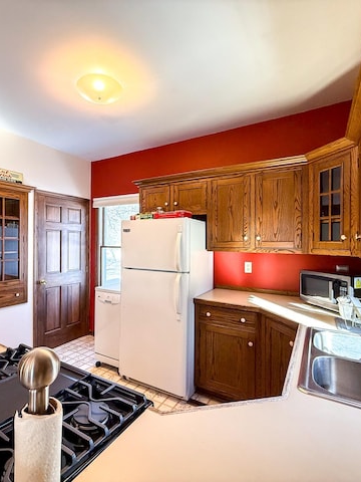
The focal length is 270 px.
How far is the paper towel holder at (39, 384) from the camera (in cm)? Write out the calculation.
Opposite edges: (47, 347), (28, 412)
Actual size ~ 10.2 cm
Size in pixels = sqrt((47 - 28)**2 + (412 - 347)**2) = 68 px
Distance from the camera = focal length * actual size / size in pixels = 270 * 10.2 / 68 = 40.5 cm
